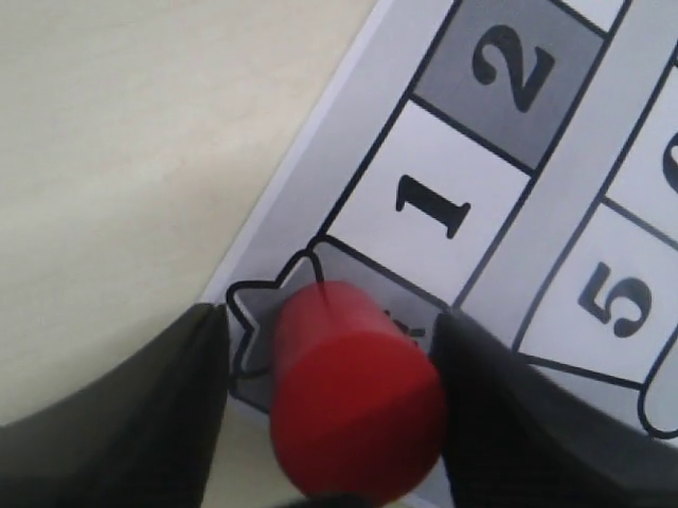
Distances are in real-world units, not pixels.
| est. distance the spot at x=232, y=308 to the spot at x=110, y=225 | 39 mm. |
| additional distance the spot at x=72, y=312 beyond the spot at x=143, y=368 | 56 mm. |
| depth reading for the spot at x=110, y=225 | 141 mm. |
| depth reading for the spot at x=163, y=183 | 142 mm. |
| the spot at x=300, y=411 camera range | 94 mm. |
